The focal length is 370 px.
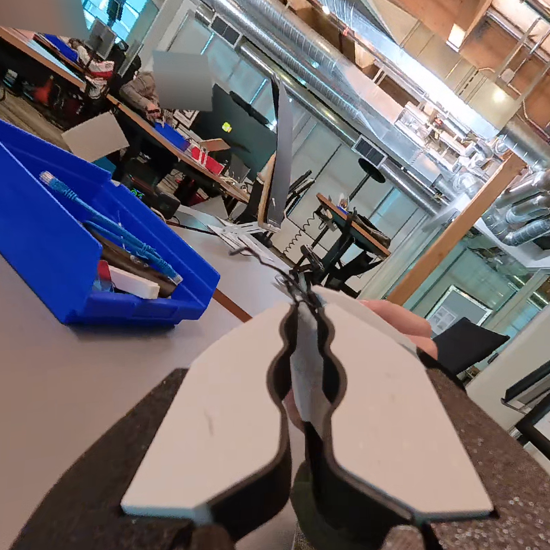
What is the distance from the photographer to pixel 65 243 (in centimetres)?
40.7

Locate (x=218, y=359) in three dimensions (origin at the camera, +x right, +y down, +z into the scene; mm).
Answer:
(-15, 23, 97)

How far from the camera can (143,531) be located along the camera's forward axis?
5.5 cm

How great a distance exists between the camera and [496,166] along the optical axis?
170.29 inches

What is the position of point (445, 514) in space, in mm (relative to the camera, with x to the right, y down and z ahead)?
(29, 40, 54)

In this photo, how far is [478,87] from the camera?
340.1 cm

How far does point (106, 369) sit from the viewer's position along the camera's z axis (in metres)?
0.39

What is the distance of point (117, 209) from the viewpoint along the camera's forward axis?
2.170 ft

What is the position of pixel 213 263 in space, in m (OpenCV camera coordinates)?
(-0.154, -0.013, 1.012)

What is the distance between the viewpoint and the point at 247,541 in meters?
0.29

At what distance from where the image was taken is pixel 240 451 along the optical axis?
0.07 meters

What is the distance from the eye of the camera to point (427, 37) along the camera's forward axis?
11.479 feet
